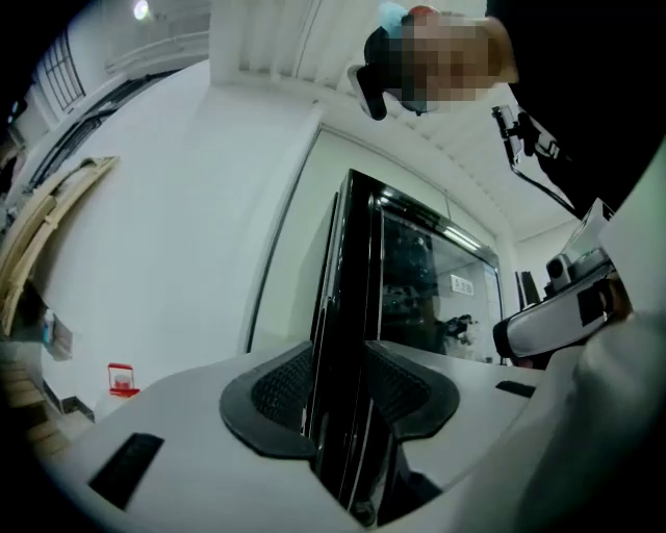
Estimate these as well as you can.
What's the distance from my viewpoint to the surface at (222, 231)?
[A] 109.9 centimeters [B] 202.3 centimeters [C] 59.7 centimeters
C
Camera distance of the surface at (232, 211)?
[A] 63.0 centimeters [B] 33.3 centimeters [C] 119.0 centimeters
A
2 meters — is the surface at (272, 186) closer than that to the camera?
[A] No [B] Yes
B
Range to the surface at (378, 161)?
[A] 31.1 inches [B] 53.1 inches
B
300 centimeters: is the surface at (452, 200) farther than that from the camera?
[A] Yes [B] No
B
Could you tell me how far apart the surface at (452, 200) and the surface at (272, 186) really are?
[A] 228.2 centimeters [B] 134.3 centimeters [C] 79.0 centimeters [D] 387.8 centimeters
A
